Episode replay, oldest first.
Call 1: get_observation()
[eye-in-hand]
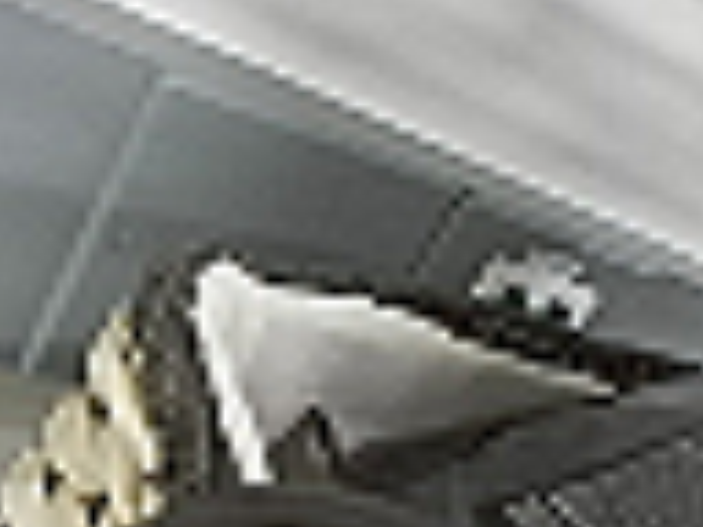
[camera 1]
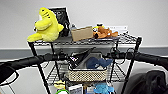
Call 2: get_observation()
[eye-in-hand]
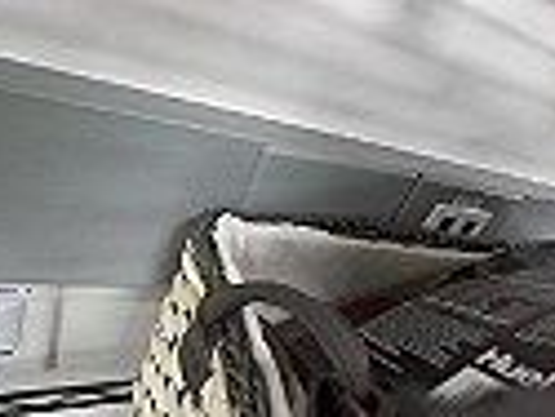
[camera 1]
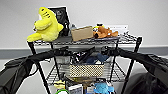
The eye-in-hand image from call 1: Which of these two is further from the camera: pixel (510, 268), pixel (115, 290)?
Pixel (510, 268)
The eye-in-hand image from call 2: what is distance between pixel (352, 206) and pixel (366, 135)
2.5in
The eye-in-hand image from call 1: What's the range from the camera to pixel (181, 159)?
13.1in
